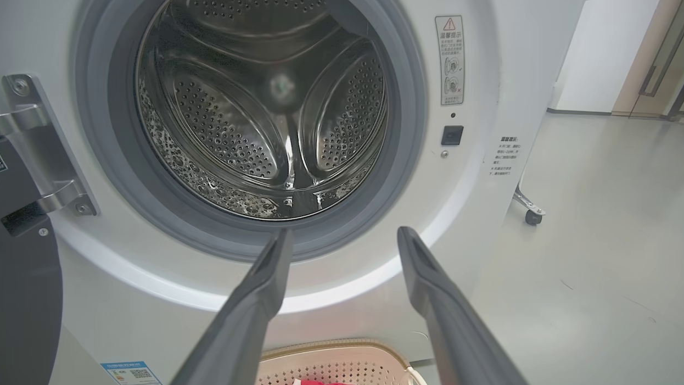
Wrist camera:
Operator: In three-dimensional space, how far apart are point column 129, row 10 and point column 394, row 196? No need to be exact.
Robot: 31 centimetres.
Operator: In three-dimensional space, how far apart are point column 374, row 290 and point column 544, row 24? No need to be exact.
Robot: 36 centimetres.
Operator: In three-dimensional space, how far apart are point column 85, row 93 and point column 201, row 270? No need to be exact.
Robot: 23 centimetres.
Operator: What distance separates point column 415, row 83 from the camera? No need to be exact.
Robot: 27 centimetres.
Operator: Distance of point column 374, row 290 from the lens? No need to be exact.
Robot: 39 centimetres.
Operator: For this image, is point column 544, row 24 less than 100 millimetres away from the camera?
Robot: No.
